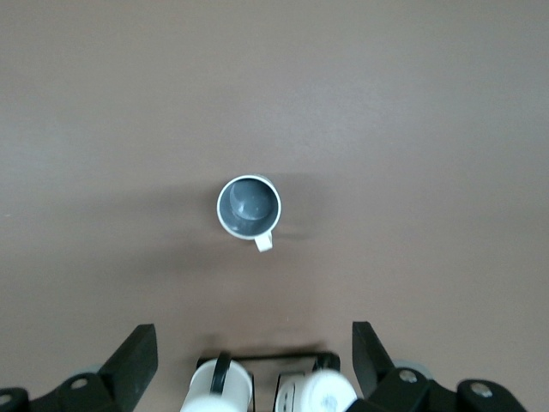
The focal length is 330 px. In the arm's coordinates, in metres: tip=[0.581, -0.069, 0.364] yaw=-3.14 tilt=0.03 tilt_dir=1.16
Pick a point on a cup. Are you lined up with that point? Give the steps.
Cup: pixel (249, 201)
Going straight down, the gripper lands at: (270, 213)
Gap right in the image ≈ -0.032 m
Gap up in the image ≈ 0.018 m
Image right, in the arm's axes = (cos(yaw), sin(yaw)) = (cos(-3.14), sin(-3.14)) = (-1.000, -0.002)
Image up, in the arm's axes = (-sin(yaw), cos(yaw)) = (0.002, -1.000)
Move = gap right · image right + gap up · image up = -0.032 · (-1.000, -0.002) + 0.018 · (0.002, -1.000) = (0.032, -0.018) m
Goal = tip + move = (0.581, -0.069) + (0.032, -0.018) = (0.613, -0.087) m
Distance to move = √(0.032² + (-0.018)²) = 0.037 m
Lined up (within 0.02 m)? 0.037 ≥ 0.02, so no
